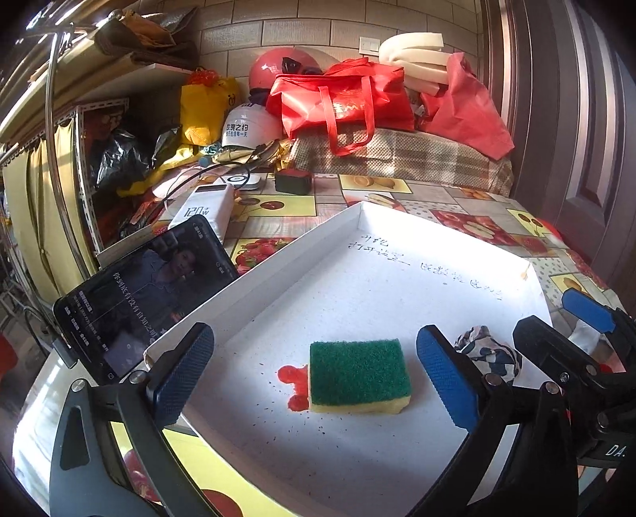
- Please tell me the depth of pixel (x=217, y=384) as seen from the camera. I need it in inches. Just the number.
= 5.6
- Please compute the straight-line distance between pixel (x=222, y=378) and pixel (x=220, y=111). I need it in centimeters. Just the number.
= 81.2
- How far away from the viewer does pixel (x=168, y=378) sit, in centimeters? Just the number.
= 6.5
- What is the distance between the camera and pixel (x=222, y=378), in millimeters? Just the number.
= 146
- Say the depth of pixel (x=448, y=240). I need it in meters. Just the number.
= 0.270
